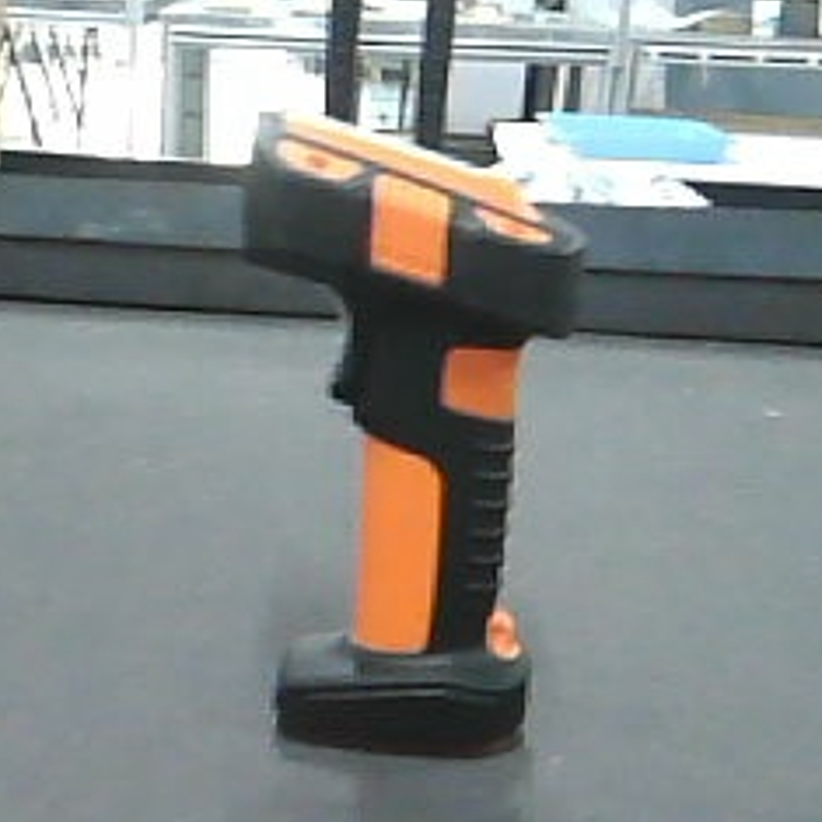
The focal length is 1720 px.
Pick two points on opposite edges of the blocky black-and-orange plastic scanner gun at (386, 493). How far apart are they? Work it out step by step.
True size ≈ 17.9 cm
Endpoints: (361, 748), (421, 152)
Size in pixels = √((421 − 361)² + (748 − 152)²) = 599 px
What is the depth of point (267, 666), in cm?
59.2
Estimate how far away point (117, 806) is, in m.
0.49
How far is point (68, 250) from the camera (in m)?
1.13
